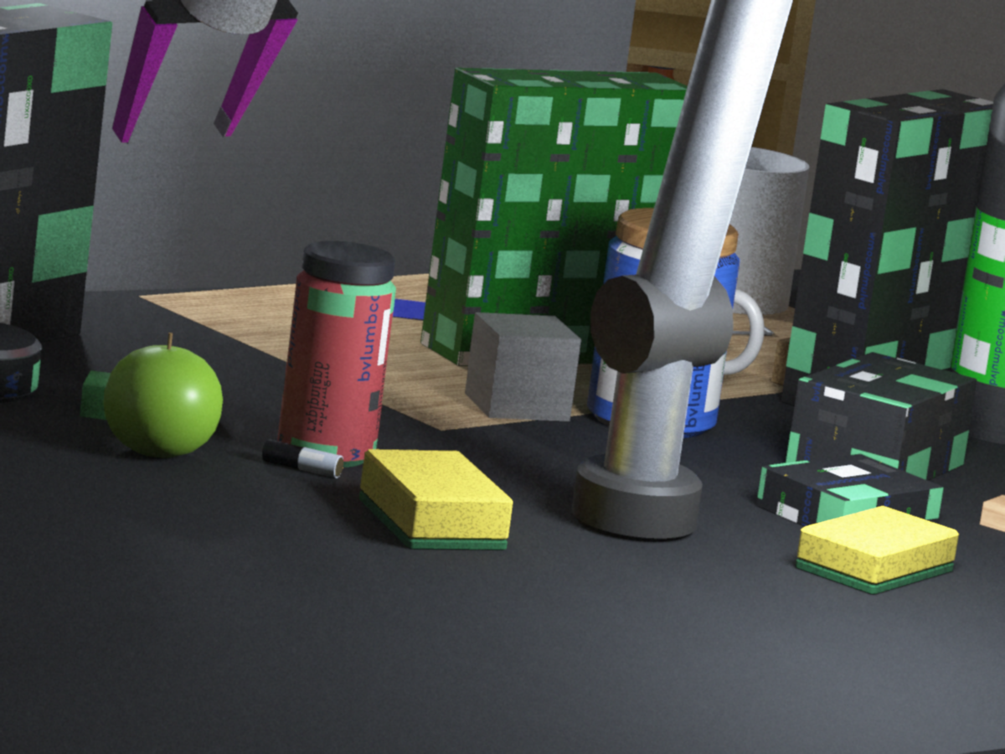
Depth-wise, which is further back, the cube located at (522,367) or the spot at (294,637)? Return JSON.
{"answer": "cube located at (522,367)"}

How far is it from the cube located at (522,367) over to the spot at (680,323)? [m] Return JSON.
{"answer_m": 0.27}

what's the real distance the box located at (888,231) to the spot at (752,165)
[m] Return JSON.
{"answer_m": 0.38}

